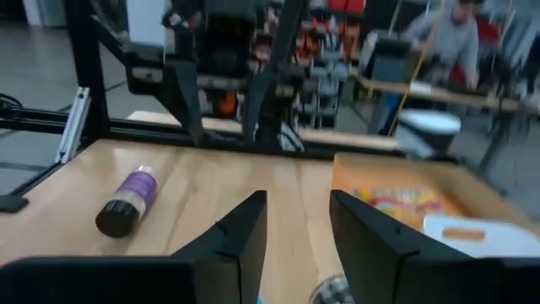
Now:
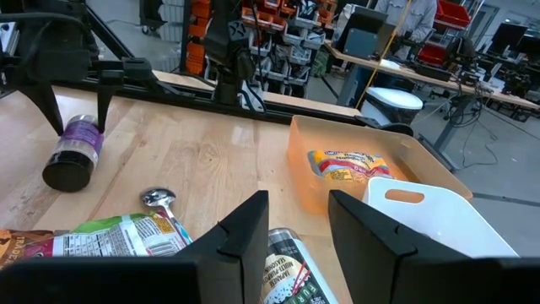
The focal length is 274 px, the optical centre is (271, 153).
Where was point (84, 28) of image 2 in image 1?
moved
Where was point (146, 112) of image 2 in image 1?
[195, 159]
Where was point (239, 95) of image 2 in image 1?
[279, 136]
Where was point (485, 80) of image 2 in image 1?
[528, 96]
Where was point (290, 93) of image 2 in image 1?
[320, 123]
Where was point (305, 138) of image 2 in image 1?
[348, 176]
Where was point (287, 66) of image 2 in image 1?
[315, 98]
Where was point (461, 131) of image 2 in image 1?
[509, 148]
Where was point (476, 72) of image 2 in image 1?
[516, 89]
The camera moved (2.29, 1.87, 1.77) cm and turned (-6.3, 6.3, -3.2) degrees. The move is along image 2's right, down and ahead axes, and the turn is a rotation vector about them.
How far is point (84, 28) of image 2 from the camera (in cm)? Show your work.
Match in image 1: it moved, so can't triangulate
Depth ≈ 28.1 cm
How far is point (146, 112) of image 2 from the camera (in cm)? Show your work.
Match in image 1: (195, 159)
Lens distortion: small
Corrected for the turn = (195, 159) rotated by (6.3, -6.3, 3.2) degrees = (162, 123)
Parallax in x = 162 - 146 = 16 px
Pixels from centre = 162 - 271 = -109 px
Depth = (focal length × move right - pixels from centre × move ahead) / parallax = (274 × 2.29 - (-109) × 1.77) / 16 = (627.46 - (-192.93)) / 16 = 820.39 / 16 = 51.3 cm
